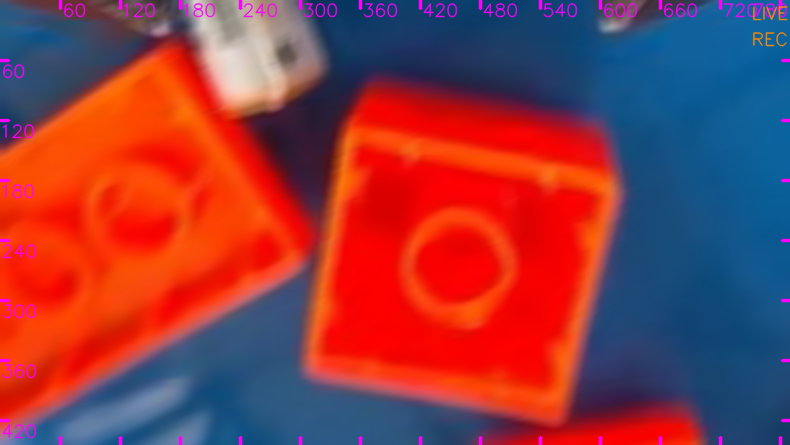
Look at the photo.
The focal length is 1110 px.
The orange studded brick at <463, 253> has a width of 34 mm.
